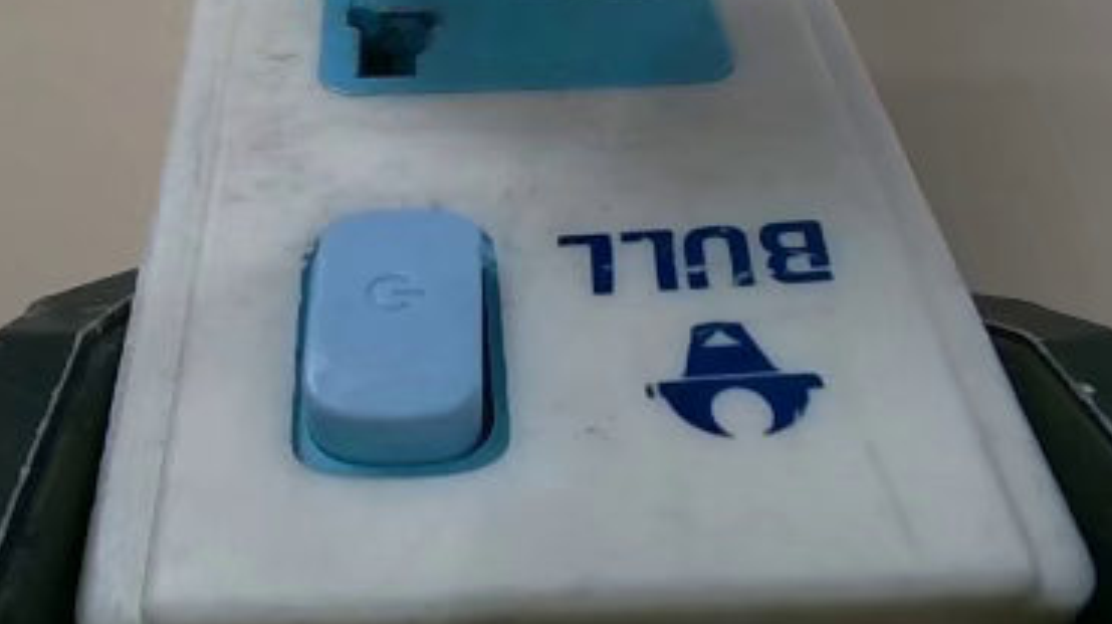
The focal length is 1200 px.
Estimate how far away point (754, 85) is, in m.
0.09
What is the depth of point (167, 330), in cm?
7.3
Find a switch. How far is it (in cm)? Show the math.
Position in the image: (393, 339)
Edge pixels: (296, 340), (498, 340)
Span in pixels = 498 - 296 = 202 px
True span ≈ 1.2 cm
Depth = focal length · true span / span in pixels = 1200 · 1.2 / 202 = 7.1 cm
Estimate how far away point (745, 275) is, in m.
0.07
